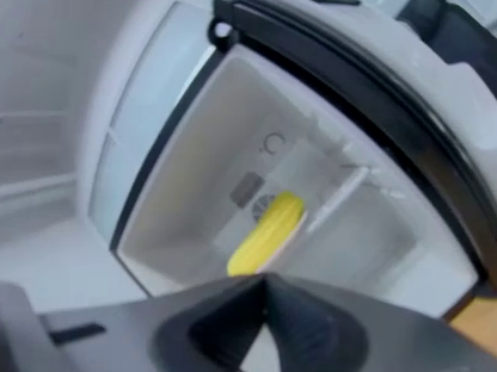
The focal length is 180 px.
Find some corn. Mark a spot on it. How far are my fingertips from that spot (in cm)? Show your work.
Where the fingertips would meet: at (251, 272), depth ≈ 10.7 cm
Corn: at (267, 231), depth ≈ 23.5 cm
Ahead = object depth - fingertip depth = 23.5 - 10.7 = 12.8 cm
Right of the fingertips ≈ 1.2 cm
Down from the fingertips ≈ 0.6 cm
Distance = sqrt(ahead^2 + right^2 + down^2) = sqrt(12.8^2 + 1.2^2 + 0.6^2) = 12.9 cm
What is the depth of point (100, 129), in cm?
108.6
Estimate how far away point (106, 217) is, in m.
1.203
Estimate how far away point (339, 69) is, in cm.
11.1
